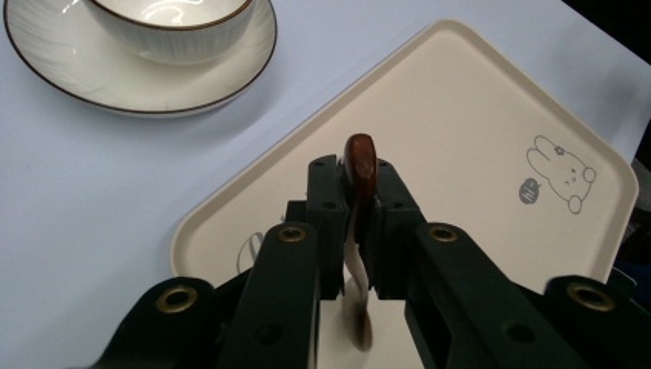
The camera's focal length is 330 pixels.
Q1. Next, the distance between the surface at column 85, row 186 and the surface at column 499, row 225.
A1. 12.5 inches.

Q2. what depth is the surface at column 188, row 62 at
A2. 8.9 inches.

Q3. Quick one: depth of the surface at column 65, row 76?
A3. 8.8 inches.

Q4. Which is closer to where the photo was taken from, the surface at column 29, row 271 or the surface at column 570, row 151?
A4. The surface at column 29, row 271.

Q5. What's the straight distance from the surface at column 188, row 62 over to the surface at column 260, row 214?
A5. 4.5 inches.

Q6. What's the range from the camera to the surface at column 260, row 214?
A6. 9.3 inches.

